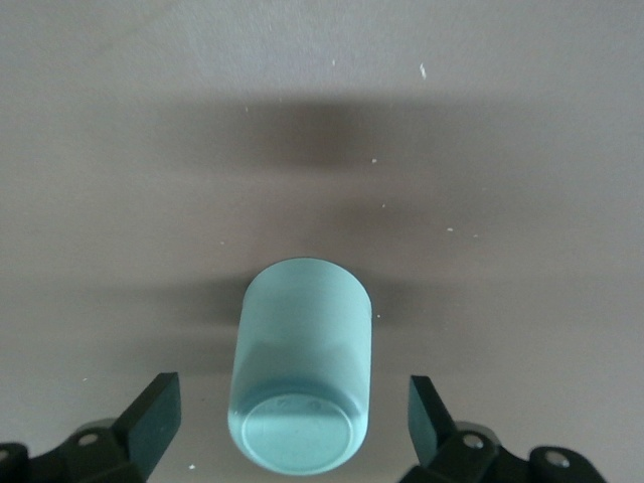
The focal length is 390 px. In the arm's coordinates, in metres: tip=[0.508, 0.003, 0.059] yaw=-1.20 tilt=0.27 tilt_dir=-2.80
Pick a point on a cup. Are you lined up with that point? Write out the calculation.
Cup: pixel (302, 373)
Where the gripper would land: (298, 384)
Gap right in the image ≈ 0.003 m
Gap up in the image ≈ 0.019 m
Image right, in the arm's axes = (cos(yaw), sin(yaw)) = (cos(-1.20), sin(-1.20)) = (0.362, -0.932)
Image up, in the arm's axes = (-sin(yaw), cos(yaw)) = (0.932, 0.362)
Move = gap right * image right + gap up * image up = 0.003 * (0.362, -0.932) + 0.019 * (0.932, 0.362) = (0.019, 0.004) m
Goal = tip + move = (0.508, 0.003) + (0.019, 0.004) = (0.527, 0.007) m
Distance to move = sqrt(0.019^2 + 0.004^2) = 0.019 m
Lined up (within 0.02 m)? 0.019 < 0.02, so yes
